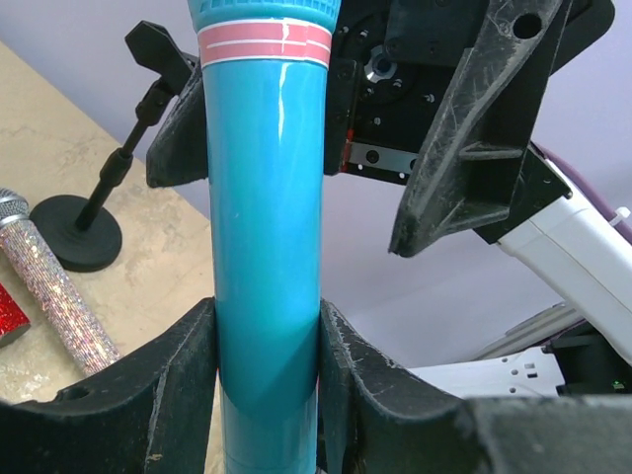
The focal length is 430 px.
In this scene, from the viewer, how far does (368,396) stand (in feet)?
0.228

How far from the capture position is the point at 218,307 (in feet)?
0.412

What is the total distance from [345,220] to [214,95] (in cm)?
58.2

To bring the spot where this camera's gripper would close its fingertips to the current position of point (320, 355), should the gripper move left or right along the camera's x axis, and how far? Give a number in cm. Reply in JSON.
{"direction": "right", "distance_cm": 1.8}

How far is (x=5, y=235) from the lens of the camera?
1.358ft

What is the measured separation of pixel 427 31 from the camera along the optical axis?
0.162m

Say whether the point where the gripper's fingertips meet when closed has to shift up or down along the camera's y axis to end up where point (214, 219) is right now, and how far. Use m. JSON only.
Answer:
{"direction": "up", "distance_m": 0.030}

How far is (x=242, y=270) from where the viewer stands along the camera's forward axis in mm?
116

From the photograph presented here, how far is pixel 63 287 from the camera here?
0.419 m

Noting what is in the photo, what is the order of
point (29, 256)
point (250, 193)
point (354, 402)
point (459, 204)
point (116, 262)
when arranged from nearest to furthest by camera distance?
point (354, 402) → point (250, 193) → point (459, 204) → point (29, 256) → point (116, 262)

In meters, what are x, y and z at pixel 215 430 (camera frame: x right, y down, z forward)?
(-0.118, 0.227, 0.488)

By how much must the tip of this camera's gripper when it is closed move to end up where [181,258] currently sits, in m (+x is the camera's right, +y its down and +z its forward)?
(-0.181, 0.006, 0.462)

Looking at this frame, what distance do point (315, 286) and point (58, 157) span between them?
1.889 feet

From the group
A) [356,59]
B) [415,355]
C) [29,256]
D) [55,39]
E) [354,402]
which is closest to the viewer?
[354,402]

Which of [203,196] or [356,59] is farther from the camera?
[203,196]

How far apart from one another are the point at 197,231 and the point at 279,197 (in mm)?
584

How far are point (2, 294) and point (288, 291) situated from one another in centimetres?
39.0

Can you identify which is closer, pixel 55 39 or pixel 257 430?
pixel 257 430

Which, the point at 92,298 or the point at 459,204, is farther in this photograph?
the point at 92,298

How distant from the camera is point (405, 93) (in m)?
0.180

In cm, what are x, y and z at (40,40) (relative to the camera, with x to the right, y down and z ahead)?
(-42.8, -30.5, 63.1)

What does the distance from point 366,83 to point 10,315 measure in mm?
385

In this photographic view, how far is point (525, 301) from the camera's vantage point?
69.0 centimetres

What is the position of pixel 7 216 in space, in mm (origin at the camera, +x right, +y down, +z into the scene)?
(-321, -21, 418)

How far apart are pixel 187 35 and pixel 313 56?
1.862 feet

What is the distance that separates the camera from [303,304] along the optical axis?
12.3 cm

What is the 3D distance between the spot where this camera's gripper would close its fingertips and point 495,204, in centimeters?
9.3
